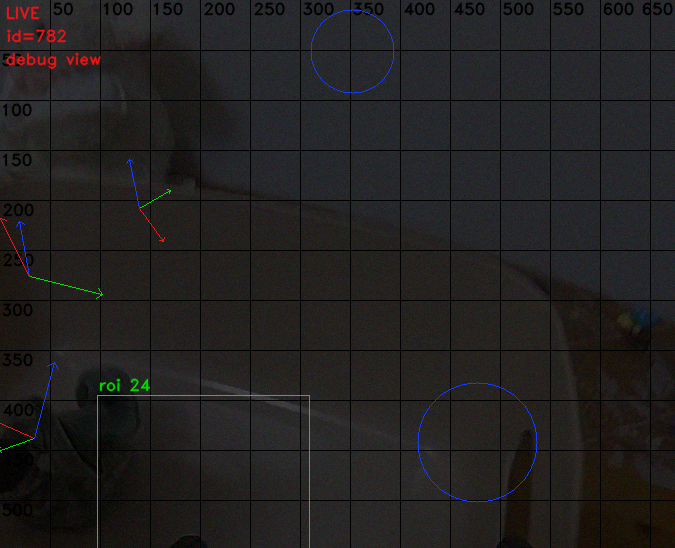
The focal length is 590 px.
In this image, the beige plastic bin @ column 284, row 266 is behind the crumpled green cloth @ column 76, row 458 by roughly 51 mm.
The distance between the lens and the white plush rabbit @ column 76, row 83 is 410 mm.
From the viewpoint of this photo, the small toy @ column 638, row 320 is 417 mm away.
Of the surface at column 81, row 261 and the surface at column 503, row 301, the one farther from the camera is the surface at column 81, row 261.
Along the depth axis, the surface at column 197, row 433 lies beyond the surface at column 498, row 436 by 51 mm.
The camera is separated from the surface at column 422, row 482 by 294 mm.
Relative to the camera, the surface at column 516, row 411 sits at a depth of 242 mm.
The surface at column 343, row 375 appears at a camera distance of 309 mm.
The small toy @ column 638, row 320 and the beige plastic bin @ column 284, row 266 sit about 290 mm from each other.
